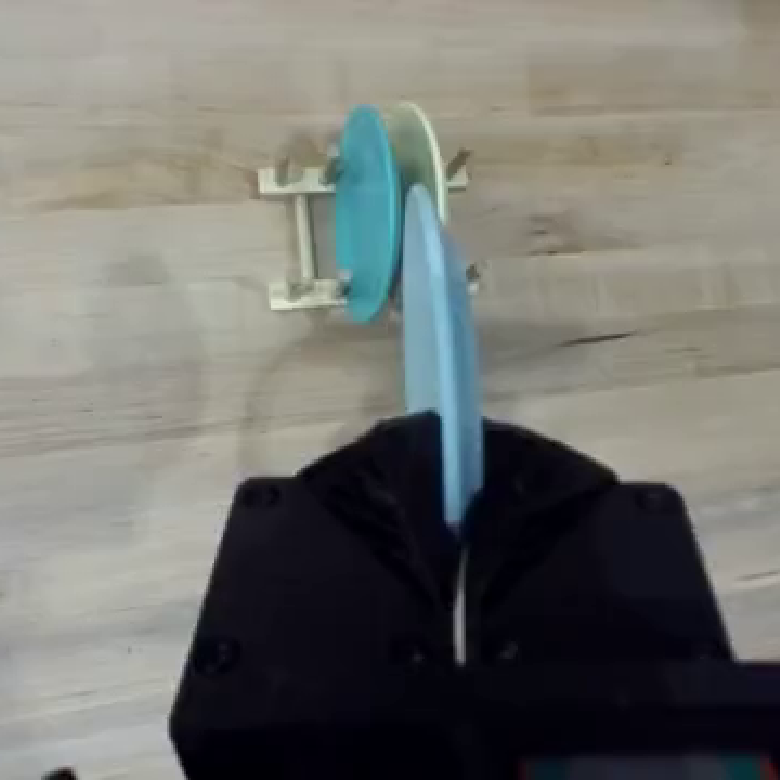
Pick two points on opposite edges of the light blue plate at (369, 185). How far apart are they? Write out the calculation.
Physical size ~ 10.8 cm
Edges: (368, 107), (368, 319)
Size in pixels = 319 - 107 = 212 px
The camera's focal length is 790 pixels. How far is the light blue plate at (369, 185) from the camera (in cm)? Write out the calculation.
Distance = focal length * physical size / size in pixels = 790 * 10.8 / 212 = 40.2 cm
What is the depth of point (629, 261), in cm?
52.7
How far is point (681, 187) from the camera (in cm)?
53.7
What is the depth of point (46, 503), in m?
0.45
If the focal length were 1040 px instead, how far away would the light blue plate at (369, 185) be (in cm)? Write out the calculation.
Distance = focal length * physical size / size in pixels = 1040 * 10.8 / 212 = 53.0 cm
